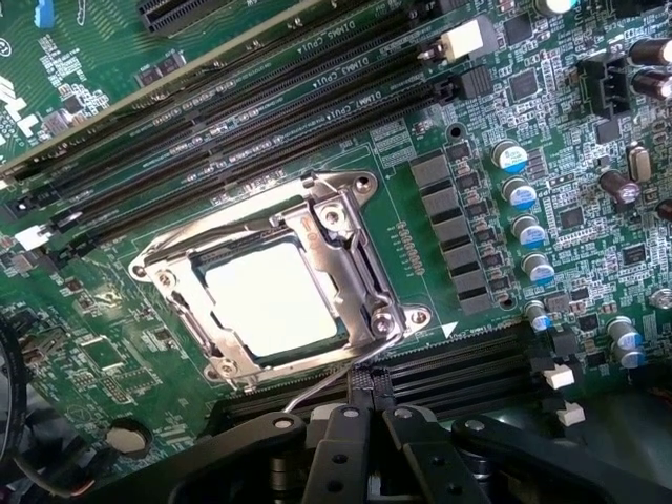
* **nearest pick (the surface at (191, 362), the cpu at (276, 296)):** cpu at (276, 296)
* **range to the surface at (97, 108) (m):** 0.133
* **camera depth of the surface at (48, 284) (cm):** 17.0
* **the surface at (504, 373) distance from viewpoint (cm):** 16.1
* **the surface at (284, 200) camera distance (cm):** 13.9
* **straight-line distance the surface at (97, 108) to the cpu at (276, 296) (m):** 0.086
